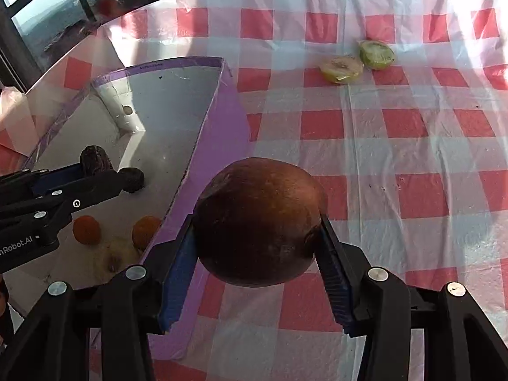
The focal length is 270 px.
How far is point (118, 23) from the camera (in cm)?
42.5
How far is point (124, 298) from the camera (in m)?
0.063
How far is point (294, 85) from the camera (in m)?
0.423
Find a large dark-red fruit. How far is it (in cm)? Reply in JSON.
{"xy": [258, 214], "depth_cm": 9.6}
